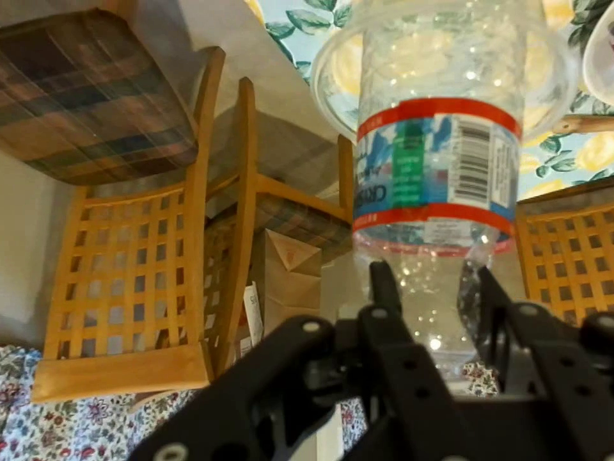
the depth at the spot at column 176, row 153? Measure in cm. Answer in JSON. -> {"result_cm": 110.3}
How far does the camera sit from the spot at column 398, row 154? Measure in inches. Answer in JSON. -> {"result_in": 5.9}
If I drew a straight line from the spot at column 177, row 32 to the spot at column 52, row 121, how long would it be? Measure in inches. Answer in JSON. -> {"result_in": 22.8}
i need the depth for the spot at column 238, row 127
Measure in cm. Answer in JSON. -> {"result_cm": 156.7}
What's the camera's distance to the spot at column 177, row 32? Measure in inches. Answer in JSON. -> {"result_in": 56.5}
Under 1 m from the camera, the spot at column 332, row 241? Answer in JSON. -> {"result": false}
